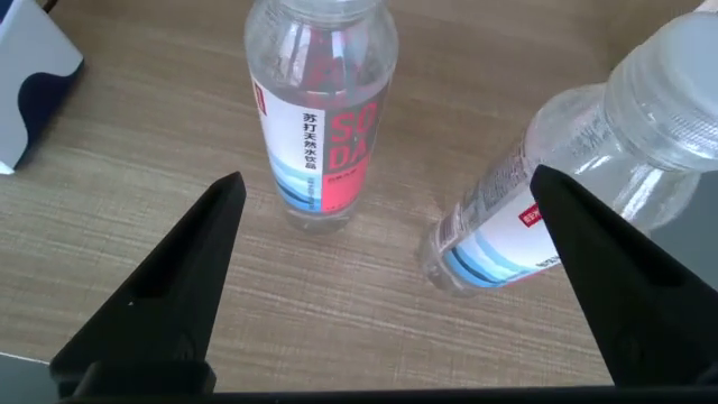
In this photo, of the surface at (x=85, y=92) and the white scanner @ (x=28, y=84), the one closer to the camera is the white scanner @ (x=28, y=84).
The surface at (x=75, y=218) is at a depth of 255 mm.
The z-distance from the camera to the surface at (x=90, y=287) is 239 mm.
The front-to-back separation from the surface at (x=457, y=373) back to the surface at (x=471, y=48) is 120 mm.
